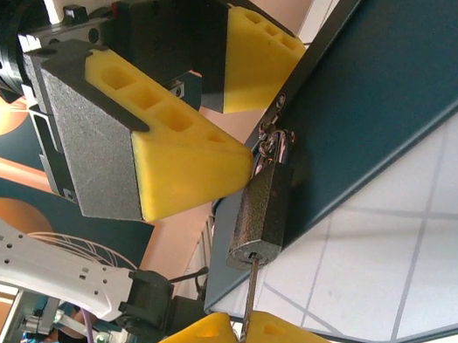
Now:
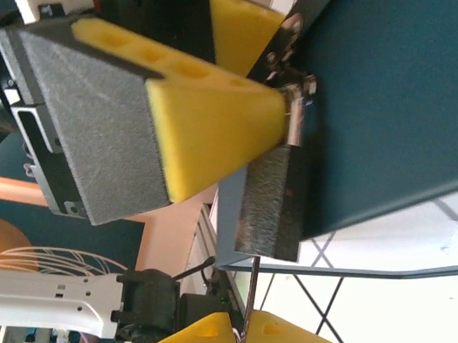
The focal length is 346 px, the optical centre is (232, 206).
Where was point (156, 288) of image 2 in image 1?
[153, 288]
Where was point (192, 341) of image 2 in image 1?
on the gripper
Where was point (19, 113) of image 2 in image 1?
moved
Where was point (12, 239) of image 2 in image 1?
[37, 224]
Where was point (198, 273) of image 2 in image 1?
[192, 280]
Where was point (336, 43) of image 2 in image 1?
moved
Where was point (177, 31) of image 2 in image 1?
hidden
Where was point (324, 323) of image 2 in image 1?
hidden
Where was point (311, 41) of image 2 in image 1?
moved
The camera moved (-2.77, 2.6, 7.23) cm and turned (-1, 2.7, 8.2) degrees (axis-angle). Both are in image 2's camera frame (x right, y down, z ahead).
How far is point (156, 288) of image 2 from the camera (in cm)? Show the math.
Match in image 1: (153, 288)
Lens distortion: small
Without the rotation = (153, 288) rotated by (1, -2.7, -8.2) degrees = (148, 294)
Disparity in x = 148 - 156 = -8 px, too small to triangulate
Depth ≈ 42.3 cm
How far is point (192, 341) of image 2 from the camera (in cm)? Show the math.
Match in image 1: it moves with the camera, so can't triangulate
Depth ≈ 7.4 cm
